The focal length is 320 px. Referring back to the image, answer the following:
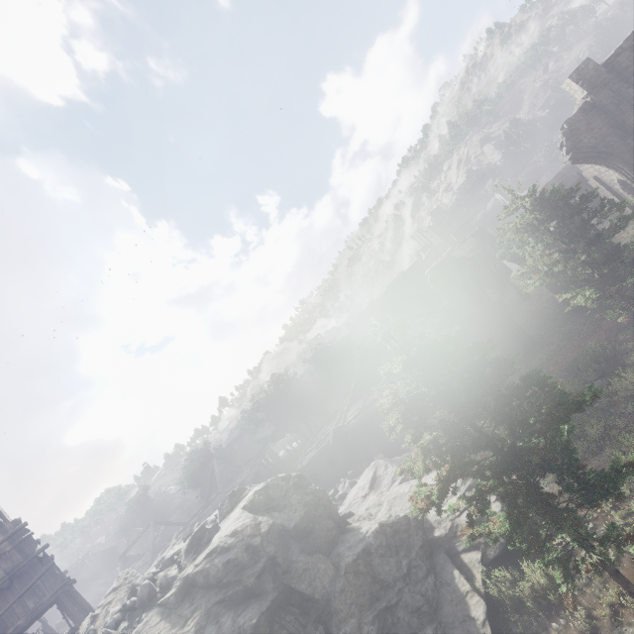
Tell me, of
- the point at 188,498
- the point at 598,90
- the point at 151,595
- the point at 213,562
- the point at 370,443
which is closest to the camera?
the point at 213,562

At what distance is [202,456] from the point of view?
48.8m

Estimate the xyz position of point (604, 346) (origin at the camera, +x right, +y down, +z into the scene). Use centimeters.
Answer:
(1368, 139, 1507)

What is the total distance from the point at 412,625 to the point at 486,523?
4.02 metres

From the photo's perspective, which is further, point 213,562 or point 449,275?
point 449,275

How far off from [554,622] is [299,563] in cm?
685

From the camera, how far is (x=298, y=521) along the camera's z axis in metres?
11.2

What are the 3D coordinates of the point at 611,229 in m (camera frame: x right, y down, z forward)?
(10.73, -3.19, 11.54)

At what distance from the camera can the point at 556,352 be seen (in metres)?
18.5

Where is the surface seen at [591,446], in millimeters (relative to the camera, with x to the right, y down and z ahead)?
(9722, 4572, 11211)

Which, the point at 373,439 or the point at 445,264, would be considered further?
the point at 373,439

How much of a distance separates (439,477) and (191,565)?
9.12 meters

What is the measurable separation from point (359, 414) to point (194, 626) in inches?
664

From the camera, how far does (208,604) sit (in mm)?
9219

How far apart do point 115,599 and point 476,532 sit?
48.7ft

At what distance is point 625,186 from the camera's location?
25562 millimetres

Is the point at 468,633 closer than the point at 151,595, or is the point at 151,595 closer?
the point at 468,633

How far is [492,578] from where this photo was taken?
9328 mm

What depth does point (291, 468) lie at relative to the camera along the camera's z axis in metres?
49.0

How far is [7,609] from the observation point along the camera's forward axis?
13.5m

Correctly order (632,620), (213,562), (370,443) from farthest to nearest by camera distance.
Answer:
1. (370,443)
2. (213,562)
3. (632,620)

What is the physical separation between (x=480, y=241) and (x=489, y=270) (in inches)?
630

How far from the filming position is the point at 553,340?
20.1 meters
